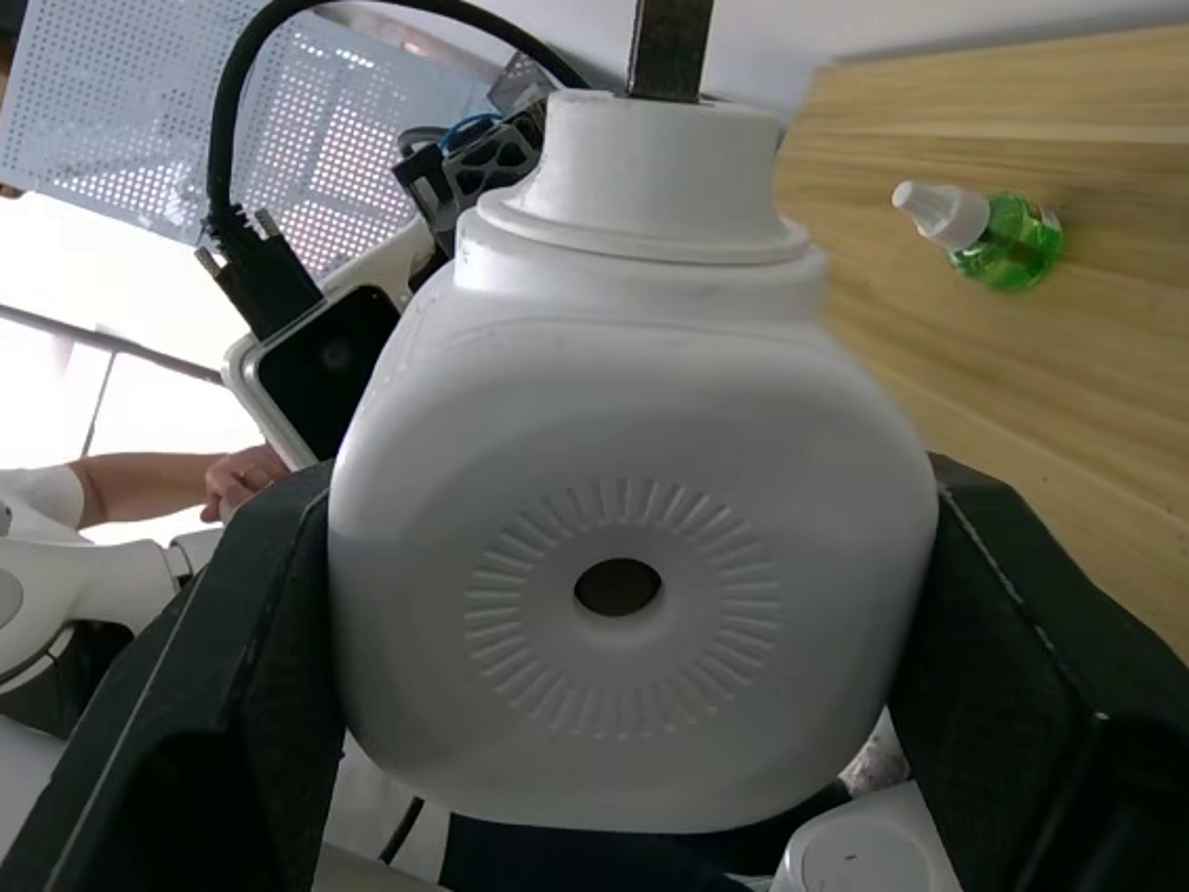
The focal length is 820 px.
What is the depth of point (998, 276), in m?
0.397
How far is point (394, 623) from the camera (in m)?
0.076
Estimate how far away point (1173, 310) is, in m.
0.319
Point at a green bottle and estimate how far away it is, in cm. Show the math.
Location: (1002, 240)
Opposite edges: (971, 277), (980, 195)
Size in pixels = √((980 − 971)² + (277 − 195)²) = 82 px
True size ≈ 4.1 cm
Depth = focal length × true size ÷ size in pixels = 820 × 4.1 ÷ 82 = 41.0 cm
